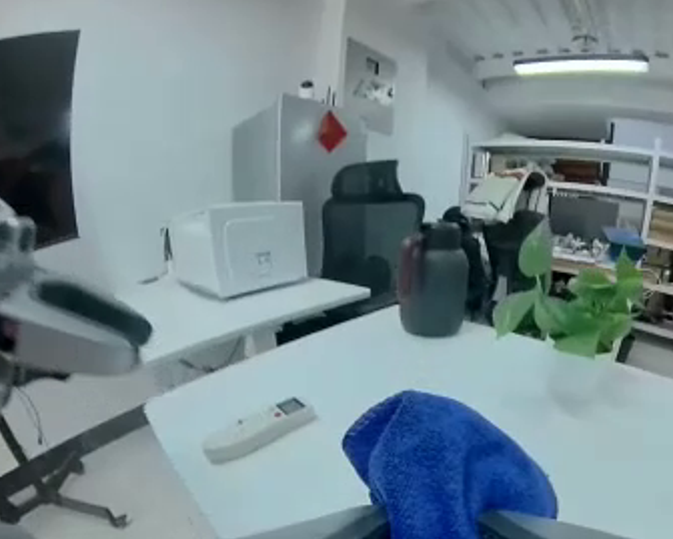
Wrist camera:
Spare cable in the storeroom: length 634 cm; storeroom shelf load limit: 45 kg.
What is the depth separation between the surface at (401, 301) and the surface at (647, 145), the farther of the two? about 226.3 centimetres
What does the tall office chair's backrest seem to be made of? The backrest seems to be made of dark mesh fabric.
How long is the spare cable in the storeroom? 634 cm
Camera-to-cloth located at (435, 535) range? about 6.5 centimetres
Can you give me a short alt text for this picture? Robot gripper with a blue cloth at a white table
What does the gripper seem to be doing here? It seems to be holding a blue cloth over the white table, perhaps to wipe it or put the cloth down.
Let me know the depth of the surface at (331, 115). about 150.1 centimetres
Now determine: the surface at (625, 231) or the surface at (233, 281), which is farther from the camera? the surface at (625, 231)
